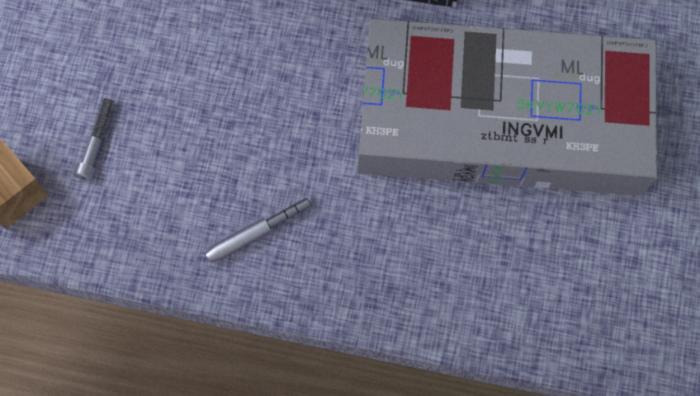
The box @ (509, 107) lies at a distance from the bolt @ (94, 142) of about 25.9 centimeters.
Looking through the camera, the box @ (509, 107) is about 68.6 centimeters away.
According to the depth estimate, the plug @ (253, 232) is 68.8 centimeters from the camera.
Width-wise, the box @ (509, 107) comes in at 9.7 centimeters.
